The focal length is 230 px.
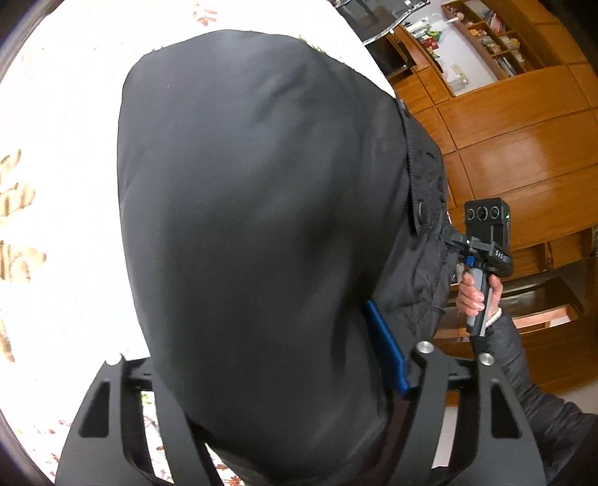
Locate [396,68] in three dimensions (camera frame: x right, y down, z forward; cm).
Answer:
(64.8, -119.9, 109.7)

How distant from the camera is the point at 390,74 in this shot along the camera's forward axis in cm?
113.4

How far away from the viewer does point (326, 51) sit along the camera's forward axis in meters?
0.360

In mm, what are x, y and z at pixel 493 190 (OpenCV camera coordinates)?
(1297, -385, 1098)

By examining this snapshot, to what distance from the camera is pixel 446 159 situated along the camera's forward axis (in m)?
1.289

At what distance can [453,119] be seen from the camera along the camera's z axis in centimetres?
116.7

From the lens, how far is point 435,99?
119.5 cm

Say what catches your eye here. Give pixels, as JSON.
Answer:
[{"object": "waistband snap", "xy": [423, 212]}]

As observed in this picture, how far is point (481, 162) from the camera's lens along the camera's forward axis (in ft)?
3.667

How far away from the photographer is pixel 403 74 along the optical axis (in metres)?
1.275

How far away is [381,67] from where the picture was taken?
1.040 metres
